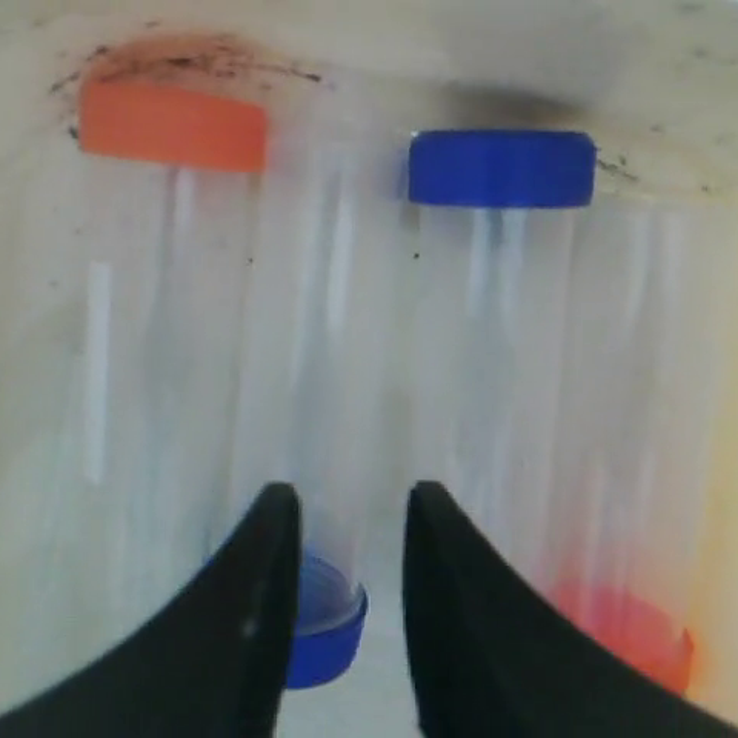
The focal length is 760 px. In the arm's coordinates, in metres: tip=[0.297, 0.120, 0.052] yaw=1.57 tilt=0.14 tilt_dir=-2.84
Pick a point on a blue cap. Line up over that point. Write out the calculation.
Blue cap: at (458, 168)
Going straight down, the gripper lands at: (362, 426)
Error right in the picture ≈ 0.016 m
Error up in the picture ≈ 0.058 m
Picture right, in the arm's axes = (cos(yaw), sin(yaw)) = (cos(1.57), sin(1.57)) = (0.001, 1.000)
Picture up, in the arm's axes = (-sin(yaw), cos(yaw)) = (-1.000, 0.001)
Move = error right × picture right + error up × picture up = 0.016 × (0.001, 1.000) + 0.058 × (-1.000, 0.001) = (-0.058, 0.016) m
Target = tip + move = (0.297, 0.120) + (-0.058, 0.016) = (0.239, 0.136) m
Distance to move = √((-0.058)² + 0.016²) = 0.060 m
Lined up before the move (within 0.02 m)? 0.060 ≥ 0.02, so no
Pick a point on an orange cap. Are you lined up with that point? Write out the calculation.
Orange cap: at (140, 122)
Going straight down, the gripper lands at: (362, 426)
Error right in the picture ≈ -0.042 m
Error up in the picture ≈ 0.065 m
Picture right, in the arm's axes = (cos(yaw), sin(yaw)) = (cos(1.57), sin(1.57)) = (0.001, 1.000)
Picture up, in the arm's axes = (-sin(yaw), cos(yaw)) = (-1.000, 0.001)
Move = error right × picture right + error up × picture up = -0.042 × (0.001, 1.000) + 0.065 × (-1.000, 0.001) = (-0.065, -0.042) m
Target = tip + move = (0.297, 0.120) + (-0.065, -0.042) = (0.232, 0.078) m
Distance to move = √((-0.065)² + (-0.042)²) = 0.077 m
Lined up (within 0.02 m)? 0.077 ≥ 0.02, so no
